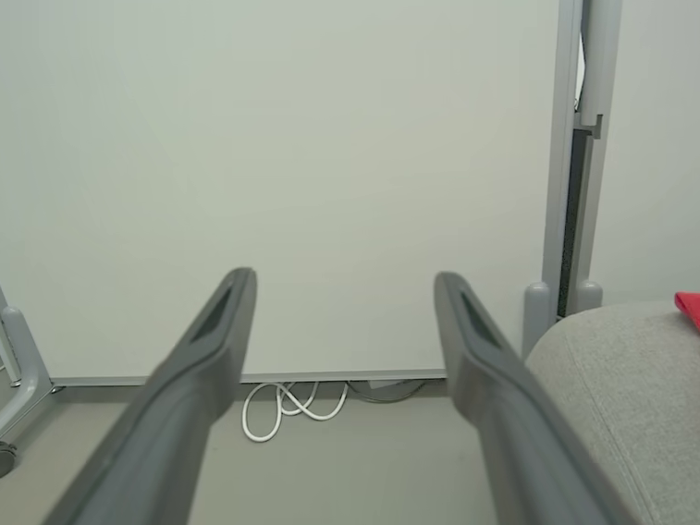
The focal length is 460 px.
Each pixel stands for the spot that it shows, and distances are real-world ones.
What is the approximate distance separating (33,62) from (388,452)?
82.5cm

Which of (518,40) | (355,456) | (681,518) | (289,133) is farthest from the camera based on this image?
(355,456)

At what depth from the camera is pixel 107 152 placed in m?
0.70

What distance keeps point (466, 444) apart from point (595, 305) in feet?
1.02

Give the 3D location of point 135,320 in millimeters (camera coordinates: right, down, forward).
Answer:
(-399, 107, 833)

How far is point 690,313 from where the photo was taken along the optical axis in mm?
389

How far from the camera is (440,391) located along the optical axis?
2.891 ft

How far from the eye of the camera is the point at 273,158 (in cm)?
68.9

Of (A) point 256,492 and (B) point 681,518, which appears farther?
(A) point 256,492

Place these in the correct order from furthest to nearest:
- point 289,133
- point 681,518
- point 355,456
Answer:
point 355,456 → point 289,133 → point 681,518

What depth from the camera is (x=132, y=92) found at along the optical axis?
66.5cm

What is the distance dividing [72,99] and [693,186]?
3.062ft

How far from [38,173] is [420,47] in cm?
63.5

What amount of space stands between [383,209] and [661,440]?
48.3 cm

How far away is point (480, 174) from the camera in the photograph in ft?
2.21

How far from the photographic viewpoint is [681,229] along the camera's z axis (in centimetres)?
67.8

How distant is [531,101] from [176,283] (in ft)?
2.09

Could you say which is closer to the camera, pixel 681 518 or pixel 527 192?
pixel 681 518

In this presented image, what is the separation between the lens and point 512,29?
0.59 metres

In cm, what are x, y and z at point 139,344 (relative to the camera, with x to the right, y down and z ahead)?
(-40.2, 15.6, 85.4)

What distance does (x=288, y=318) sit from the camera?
803mm

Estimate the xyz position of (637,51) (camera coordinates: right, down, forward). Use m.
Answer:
(0.377, -0.278, 0.585)
